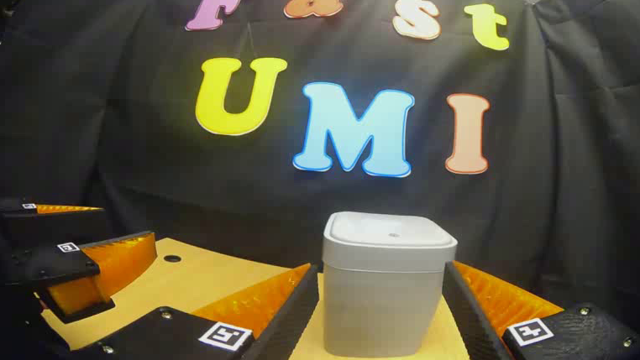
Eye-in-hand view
Prompt: How far does the surface at column 232, row 115 lie from the point of view of this shot? Measure in inches. Return JSON.
Response: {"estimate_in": 30.7}

Prompt: Need depth of the white plastic desktop bin at column 388, row 284 from the camera. Measure in inches. Return JSON.
Response: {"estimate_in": 13.8}

Prompt: Estimate depth: the surface at column 400, row 28. Measure in inches. Return JSON.
Response: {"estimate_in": 29.1}

Prompt: need distance the white plastic desktop bin at column 388, row 284 to the surface at column 535, row 218
Measure in inches. Return JSON.
Response: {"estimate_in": 29.1}

Prompt: Please tell me the depth of the surface at column 495, row 61 as seen from the camera. Measure in inches. Return JSON.
Response: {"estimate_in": 27.9}

Prompt: Find the depth of the surface at column 285, row 242. Measure in inches. Return JSON.
Response: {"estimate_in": 32.0}

Prompt: How far into the scene is the surface at column 249, row 63, counting from the camera? Measure in inches. Return JSON.
Response: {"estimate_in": 30.5}

